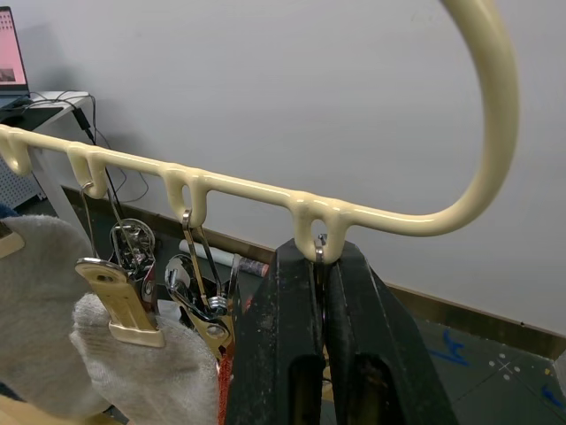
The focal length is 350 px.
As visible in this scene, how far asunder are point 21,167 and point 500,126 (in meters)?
0.141

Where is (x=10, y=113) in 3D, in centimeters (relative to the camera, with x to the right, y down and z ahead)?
(-73.8, -26.4, 92.2)

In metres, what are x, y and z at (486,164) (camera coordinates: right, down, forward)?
(0.040, -0.009, 0.068)

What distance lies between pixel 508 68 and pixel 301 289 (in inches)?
2.23

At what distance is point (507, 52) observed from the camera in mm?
61

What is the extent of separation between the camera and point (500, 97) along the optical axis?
0.063 metres

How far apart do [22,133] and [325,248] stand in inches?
4.16

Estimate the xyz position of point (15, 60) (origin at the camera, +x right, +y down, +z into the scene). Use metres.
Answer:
(-0.757, -0.426, 0.964)

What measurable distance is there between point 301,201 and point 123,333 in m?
0.081

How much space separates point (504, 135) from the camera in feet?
0.215

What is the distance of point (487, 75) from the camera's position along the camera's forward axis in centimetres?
6.3

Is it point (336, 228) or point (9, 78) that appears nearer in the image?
point (336, 228)

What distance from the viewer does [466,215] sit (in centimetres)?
7.0

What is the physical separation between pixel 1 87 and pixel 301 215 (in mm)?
1268

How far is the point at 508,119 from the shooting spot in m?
0.064

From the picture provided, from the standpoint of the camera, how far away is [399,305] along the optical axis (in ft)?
0.226

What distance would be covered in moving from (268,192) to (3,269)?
137 mm

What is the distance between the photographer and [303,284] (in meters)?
0.073

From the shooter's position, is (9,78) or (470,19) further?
(9,78)

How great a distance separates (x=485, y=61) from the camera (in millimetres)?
62
